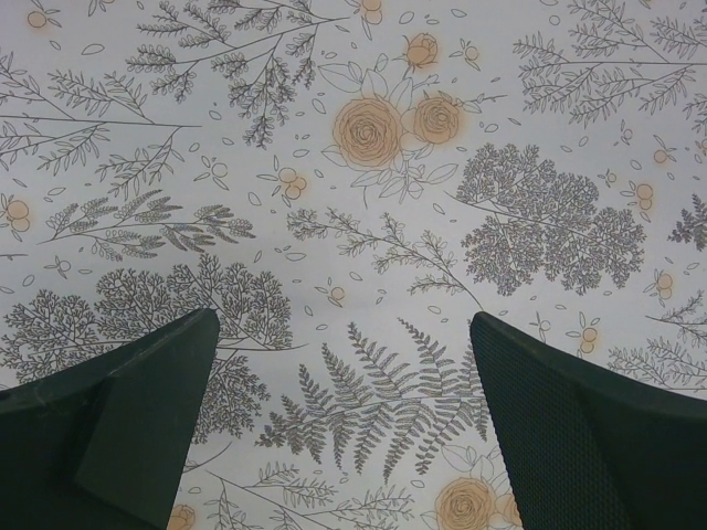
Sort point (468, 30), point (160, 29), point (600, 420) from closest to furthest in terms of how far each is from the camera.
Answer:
point (600, 420) < point (160, 29) < point (468, 30)

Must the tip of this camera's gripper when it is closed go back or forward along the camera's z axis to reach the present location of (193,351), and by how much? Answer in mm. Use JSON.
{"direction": "back", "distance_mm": 21}

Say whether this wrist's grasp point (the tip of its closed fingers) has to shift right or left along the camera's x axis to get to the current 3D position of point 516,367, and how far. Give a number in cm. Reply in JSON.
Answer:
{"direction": "right", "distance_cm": 4.5}

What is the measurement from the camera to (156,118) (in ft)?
0.75

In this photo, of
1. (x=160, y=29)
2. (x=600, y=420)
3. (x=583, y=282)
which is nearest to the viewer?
(x=600, y=420)

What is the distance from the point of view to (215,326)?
151 millimetres

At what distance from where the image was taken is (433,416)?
26.3cm

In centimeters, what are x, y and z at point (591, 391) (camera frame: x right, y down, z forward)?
(4.5, 2.2, 7.9)

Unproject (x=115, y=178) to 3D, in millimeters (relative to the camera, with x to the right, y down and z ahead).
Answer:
(-122, -48, 229)

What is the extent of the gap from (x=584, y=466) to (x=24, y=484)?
0.09 meters

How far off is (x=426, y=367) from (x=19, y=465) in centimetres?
22.3

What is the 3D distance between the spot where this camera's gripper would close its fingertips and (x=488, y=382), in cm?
5.1

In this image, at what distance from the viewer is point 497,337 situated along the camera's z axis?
0.400ft

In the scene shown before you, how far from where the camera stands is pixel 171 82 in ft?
0.75

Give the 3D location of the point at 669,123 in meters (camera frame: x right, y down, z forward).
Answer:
(0.203, -0.091, 0.267)

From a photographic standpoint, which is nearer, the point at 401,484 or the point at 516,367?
the point at 516,367

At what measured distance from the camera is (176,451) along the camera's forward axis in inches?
4.58

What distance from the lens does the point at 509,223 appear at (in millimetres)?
259

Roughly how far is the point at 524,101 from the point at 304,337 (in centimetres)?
19.0

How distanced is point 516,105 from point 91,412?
26.0 centimetres

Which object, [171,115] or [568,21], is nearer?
[171,115]

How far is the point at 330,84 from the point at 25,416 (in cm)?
22.0

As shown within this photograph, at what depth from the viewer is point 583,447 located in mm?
78

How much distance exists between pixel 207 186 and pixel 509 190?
0.17 metres

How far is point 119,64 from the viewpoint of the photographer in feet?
0.74

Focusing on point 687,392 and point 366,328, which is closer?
point 366,328

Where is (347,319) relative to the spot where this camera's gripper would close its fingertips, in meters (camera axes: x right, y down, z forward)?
(0.003, 0.011, 0.102)
